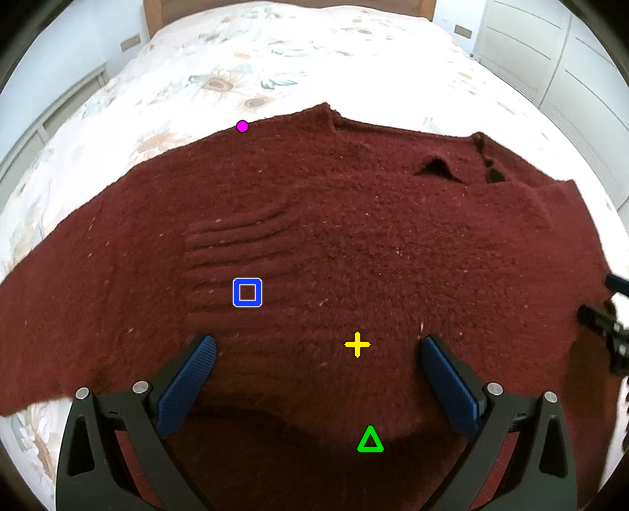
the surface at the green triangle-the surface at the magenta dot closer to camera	the surface at the green triangle
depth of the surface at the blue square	11.9 centimeters
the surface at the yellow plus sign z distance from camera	10.9 centimeters
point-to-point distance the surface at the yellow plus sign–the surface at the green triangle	4.7 centimeters
